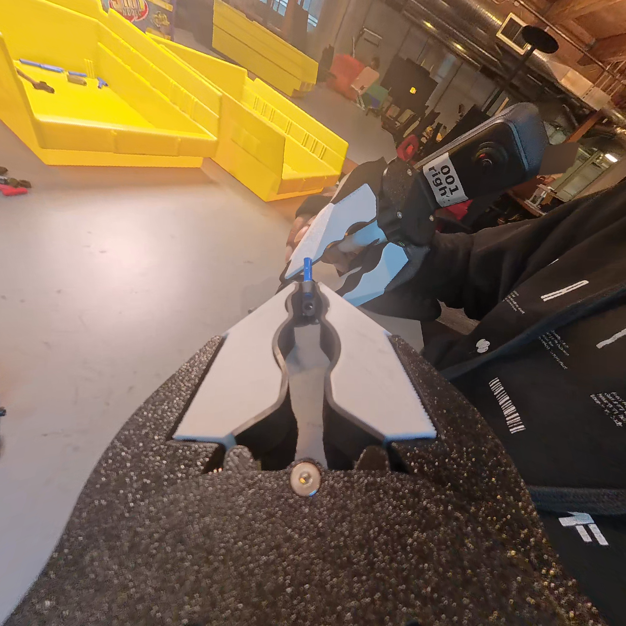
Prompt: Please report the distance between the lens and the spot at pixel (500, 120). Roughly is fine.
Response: 6 in

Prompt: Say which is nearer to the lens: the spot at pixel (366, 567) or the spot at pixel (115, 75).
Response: the spot at pixel (366, 567)

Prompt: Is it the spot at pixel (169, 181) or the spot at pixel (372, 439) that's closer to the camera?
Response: the spot at pixel (372, 439)

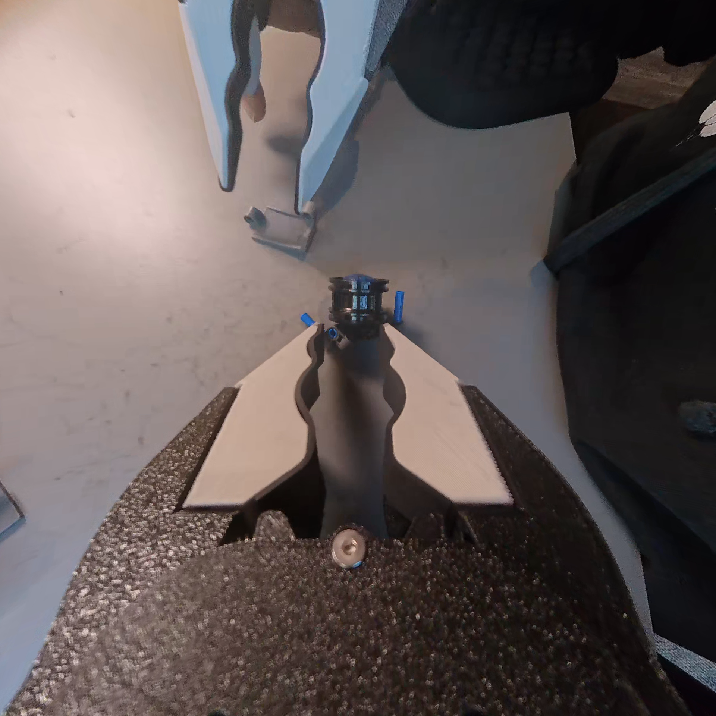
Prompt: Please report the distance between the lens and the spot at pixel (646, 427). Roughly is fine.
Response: 5 in

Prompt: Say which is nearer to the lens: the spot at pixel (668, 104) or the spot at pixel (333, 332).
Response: the spot at pixel (333, 332)

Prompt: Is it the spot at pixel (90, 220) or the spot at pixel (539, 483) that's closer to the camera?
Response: the spot at pixel (539, 483)

